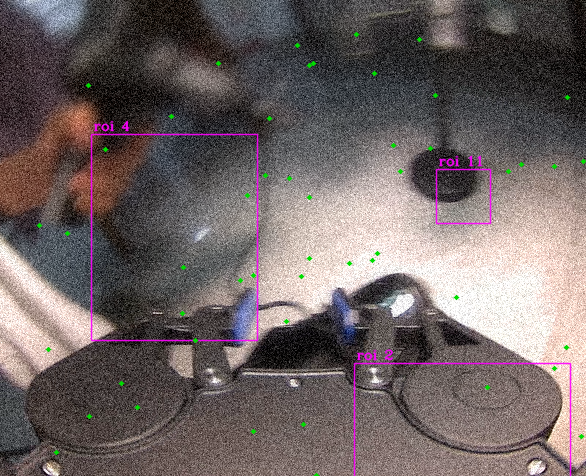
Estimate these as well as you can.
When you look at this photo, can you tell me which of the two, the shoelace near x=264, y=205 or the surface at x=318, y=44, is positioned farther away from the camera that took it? The surface at x=318, y=44.
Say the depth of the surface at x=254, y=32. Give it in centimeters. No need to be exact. About 129 cm.
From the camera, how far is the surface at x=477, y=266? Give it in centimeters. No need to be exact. About 26 cm.
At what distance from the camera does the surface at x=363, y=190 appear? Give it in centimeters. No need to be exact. About 41 cm.
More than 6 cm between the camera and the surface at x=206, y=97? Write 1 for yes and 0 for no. 1
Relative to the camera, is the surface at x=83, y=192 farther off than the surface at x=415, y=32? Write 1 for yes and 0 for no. 0
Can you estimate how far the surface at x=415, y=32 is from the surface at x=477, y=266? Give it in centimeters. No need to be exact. About 108 cm.
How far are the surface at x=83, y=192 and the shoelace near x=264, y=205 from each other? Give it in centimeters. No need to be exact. About 33 cm.
